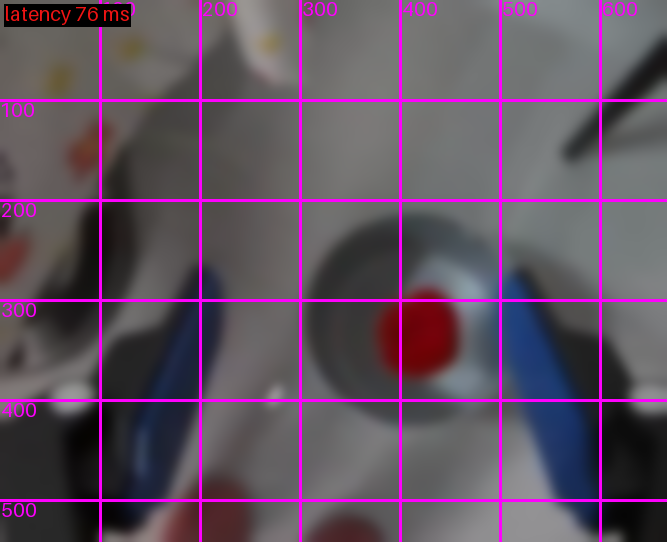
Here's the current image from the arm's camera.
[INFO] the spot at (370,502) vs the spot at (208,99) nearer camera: The spot at (370,502)
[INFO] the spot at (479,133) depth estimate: 899 millimeters
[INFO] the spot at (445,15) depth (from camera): 941 millimeters
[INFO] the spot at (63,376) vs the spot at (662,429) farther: The spot at (63,376)
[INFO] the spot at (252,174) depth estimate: 931 millimeters
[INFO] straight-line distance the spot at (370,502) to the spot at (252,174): 524 millimeters
